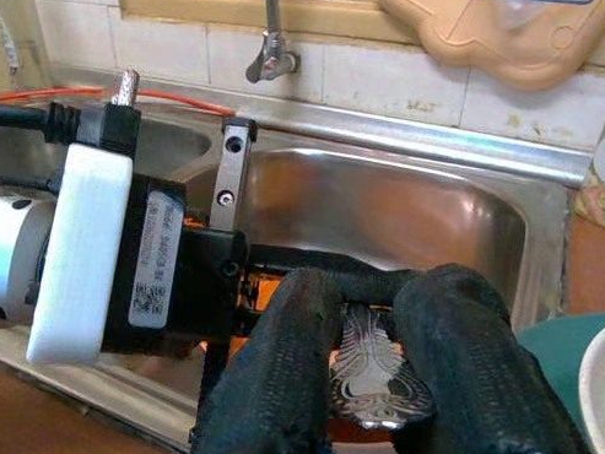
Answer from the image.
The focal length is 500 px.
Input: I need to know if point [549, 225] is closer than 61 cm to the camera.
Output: Yep.
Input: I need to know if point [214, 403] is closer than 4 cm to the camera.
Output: Nope.
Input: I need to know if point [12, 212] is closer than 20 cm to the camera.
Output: Yep.
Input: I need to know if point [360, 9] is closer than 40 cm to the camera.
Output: Nope.
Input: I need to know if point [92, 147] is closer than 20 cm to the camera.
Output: Yep.
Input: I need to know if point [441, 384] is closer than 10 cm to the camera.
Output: Yep.
